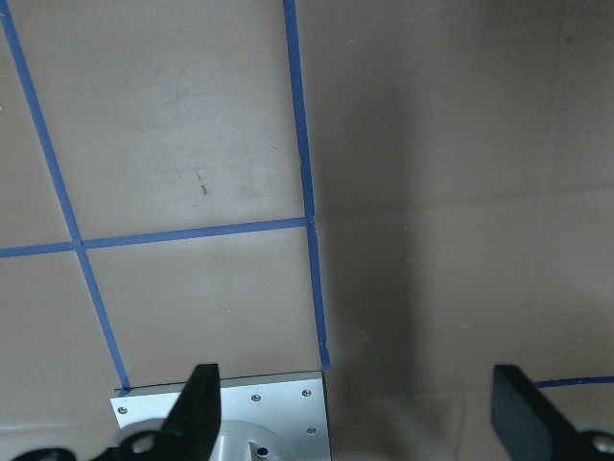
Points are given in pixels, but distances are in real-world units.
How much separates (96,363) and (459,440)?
45.9cm

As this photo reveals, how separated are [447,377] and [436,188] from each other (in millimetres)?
240

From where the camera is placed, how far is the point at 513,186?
44.7 centimetres

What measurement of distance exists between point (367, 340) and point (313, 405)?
0.106 meters

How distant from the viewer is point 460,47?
0.396m

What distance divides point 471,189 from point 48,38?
0.413 metres

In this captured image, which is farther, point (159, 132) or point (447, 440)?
point (447, 440)

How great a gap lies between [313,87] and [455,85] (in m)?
0.131

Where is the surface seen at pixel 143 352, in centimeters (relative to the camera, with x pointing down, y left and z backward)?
(14.1, 19.2, -50.7)

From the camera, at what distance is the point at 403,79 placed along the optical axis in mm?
405

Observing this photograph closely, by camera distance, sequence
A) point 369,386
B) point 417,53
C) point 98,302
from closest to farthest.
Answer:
point 417,53 < point 98,302 < point 369,386

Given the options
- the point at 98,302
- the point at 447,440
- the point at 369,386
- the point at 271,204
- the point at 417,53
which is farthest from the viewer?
the point at 447,440

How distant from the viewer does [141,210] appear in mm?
444

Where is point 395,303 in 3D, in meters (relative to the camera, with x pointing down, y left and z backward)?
(0.082, -0.094, -0.493)

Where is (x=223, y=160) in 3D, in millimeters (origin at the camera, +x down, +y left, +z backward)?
(-66, 85, -427)

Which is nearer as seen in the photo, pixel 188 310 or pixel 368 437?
pixel 188 310

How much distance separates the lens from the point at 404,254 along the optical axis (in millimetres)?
471

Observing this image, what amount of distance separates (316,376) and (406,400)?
0.121 metres

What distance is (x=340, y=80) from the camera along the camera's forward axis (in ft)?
1.322

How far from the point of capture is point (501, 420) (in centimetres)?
13.9

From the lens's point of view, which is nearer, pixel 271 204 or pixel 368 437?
pixel 271 204

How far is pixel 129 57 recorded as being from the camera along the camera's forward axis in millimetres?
390

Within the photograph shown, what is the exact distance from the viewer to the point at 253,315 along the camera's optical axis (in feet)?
1.615
